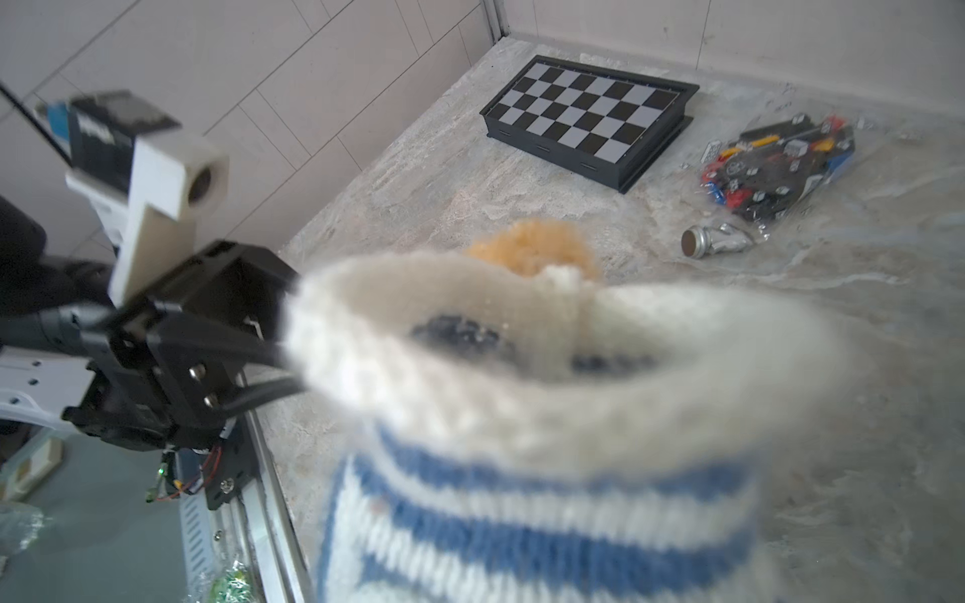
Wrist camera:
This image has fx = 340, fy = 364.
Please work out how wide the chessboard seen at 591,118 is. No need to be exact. I'd estimate 14 cm.
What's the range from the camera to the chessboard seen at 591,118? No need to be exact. Maybe 42 cm.
